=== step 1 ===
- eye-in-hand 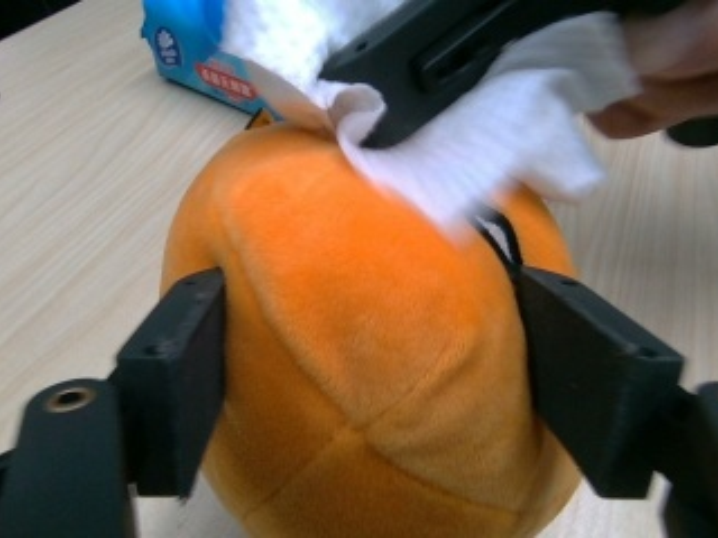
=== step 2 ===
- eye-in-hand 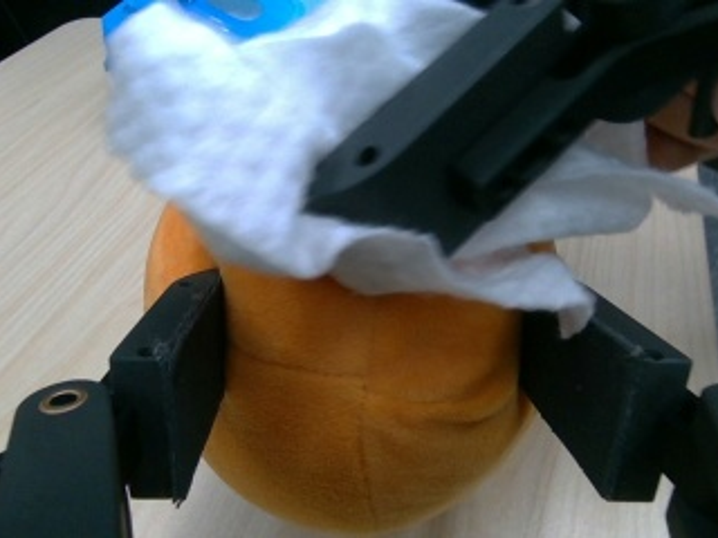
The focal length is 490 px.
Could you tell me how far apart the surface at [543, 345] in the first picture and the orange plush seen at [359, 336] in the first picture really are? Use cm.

roughly 3.2 cm

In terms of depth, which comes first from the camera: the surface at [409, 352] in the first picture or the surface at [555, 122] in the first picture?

the surface at [409, 352] in the first picture

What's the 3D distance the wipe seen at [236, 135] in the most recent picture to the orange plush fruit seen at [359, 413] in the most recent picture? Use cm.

roughly 5.1 cm

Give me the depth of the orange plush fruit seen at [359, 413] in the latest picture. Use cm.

roughly 8.2 cm

